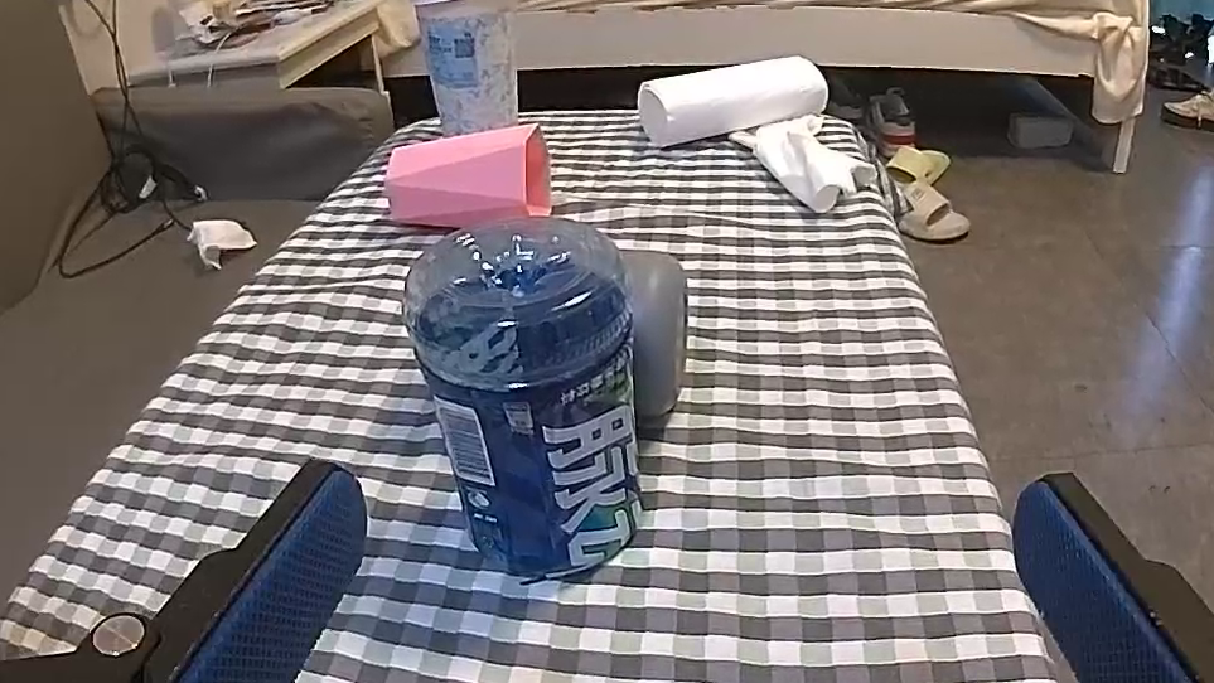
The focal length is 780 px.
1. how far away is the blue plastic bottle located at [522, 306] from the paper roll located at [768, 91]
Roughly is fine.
0.42 meters
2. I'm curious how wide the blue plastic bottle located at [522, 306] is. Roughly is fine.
0.06 meters
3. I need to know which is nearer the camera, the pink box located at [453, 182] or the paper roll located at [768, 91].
the pink box
